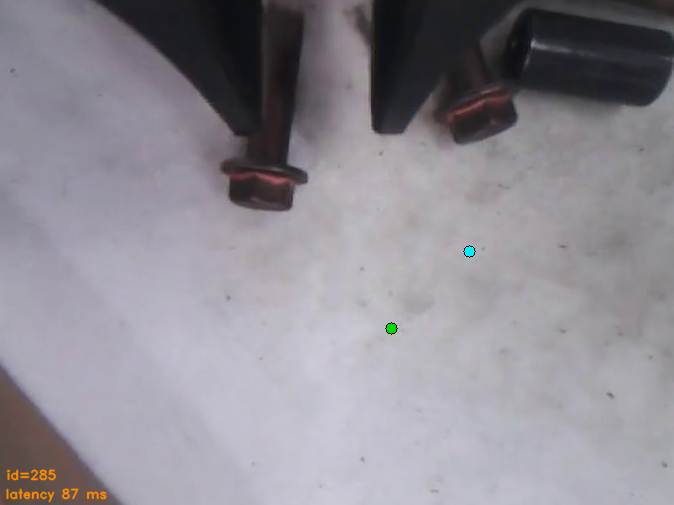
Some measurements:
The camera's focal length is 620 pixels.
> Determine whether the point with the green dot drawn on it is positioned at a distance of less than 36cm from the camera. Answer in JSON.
{"answer": true}
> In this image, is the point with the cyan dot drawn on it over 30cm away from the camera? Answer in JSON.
{"answer": false}
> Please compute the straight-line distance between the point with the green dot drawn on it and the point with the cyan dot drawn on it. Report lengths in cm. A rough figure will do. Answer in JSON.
{"answer_cm": 3}
